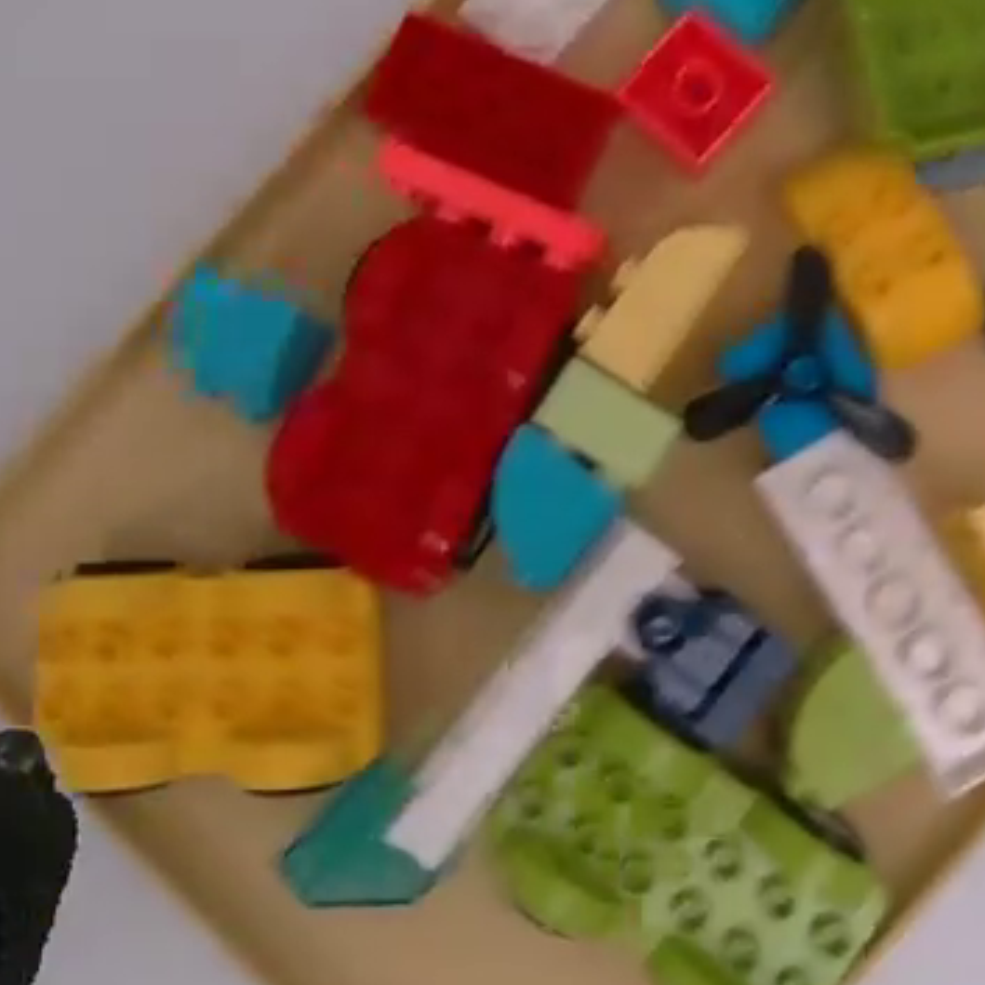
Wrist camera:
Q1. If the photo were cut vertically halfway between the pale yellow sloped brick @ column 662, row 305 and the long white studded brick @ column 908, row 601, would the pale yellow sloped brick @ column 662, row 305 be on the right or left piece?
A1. Left

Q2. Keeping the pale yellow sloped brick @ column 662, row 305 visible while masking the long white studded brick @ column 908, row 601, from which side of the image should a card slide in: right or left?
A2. Right

